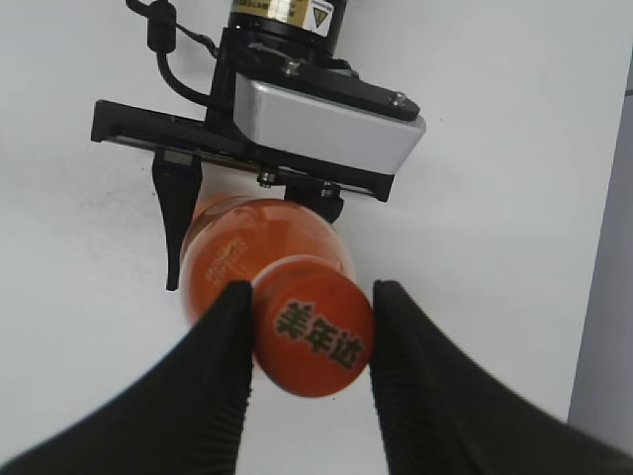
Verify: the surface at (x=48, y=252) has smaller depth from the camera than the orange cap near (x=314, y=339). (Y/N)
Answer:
N
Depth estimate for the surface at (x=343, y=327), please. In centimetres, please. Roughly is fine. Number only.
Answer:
11
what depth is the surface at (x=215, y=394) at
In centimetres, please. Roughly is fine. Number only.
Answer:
8
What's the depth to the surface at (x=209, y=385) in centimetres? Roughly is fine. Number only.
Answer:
8
